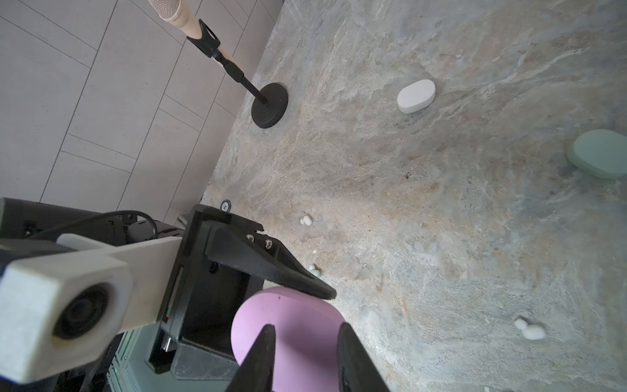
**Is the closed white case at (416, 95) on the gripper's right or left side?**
right

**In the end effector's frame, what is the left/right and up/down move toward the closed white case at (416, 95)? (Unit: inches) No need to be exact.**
8 inches to the right and 3 inches up

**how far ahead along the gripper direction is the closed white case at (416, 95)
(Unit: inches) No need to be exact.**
~14 inches

